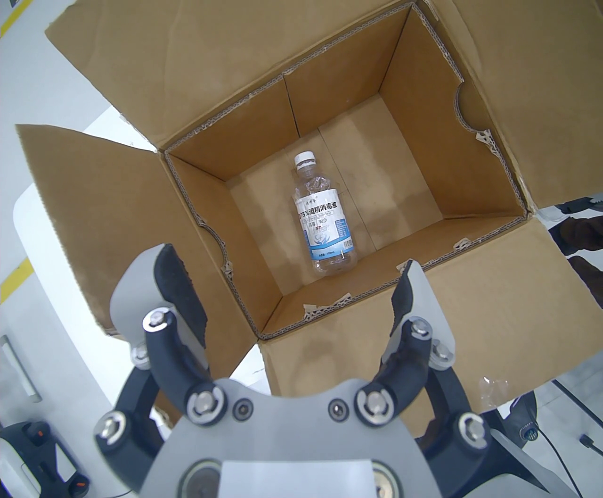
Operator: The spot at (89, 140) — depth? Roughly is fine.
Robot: Roughly 7in.
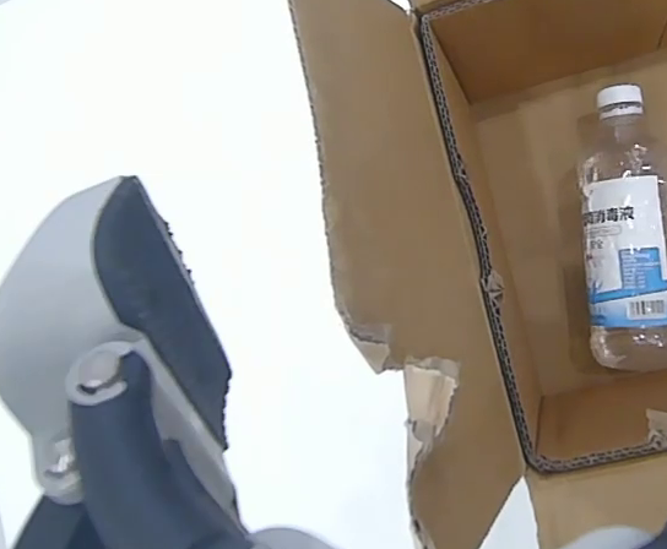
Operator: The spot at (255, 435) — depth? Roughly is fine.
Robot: Roughly 19in.
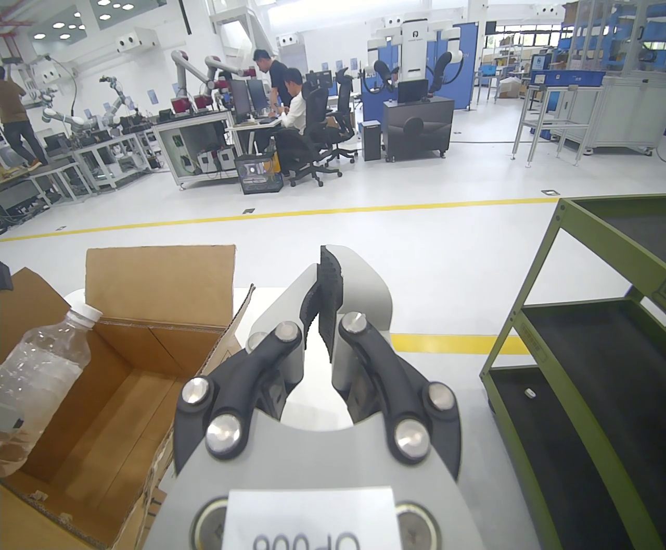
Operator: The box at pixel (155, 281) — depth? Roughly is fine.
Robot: Roughly 15in.
